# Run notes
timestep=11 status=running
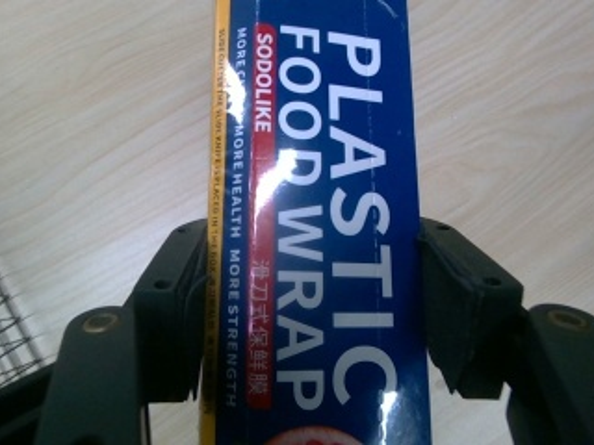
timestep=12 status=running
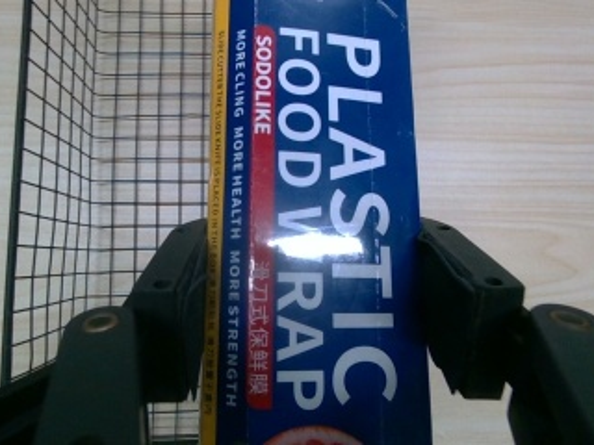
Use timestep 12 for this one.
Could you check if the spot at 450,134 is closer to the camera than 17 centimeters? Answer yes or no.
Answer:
no
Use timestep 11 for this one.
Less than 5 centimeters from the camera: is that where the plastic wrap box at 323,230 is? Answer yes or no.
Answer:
no
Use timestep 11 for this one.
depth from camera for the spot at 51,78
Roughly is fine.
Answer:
23 centimeters
